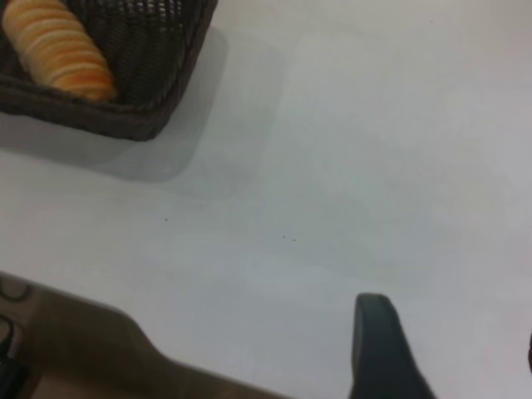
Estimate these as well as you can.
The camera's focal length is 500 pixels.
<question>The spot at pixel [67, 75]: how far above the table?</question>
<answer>6.8cm.</answer>
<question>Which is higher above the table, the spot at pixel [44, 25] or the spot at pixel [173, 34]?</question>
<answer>The spot at pixel [44, 25].</answer>
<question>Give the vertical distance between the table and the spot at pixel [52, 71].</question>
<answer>6.7cm.</answer>
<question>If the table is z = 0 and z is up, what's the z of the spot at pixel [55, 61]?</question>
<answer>6.7cm.</answer>
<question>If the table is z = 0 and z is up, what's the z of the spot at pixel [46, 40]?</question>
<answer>6.8cm.</answer>
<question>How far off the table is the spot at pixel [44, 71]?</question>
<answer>6.4cm.</answer>
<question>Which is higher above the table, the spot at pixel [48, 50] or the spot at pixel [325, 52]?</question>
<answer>The spot at pixel [48, 50].</answer>
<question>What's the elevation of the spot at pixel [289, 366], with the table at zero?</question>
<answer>0.0cm.</answer>
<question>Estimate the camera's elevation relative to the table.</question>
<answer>41.2cm.</answer>
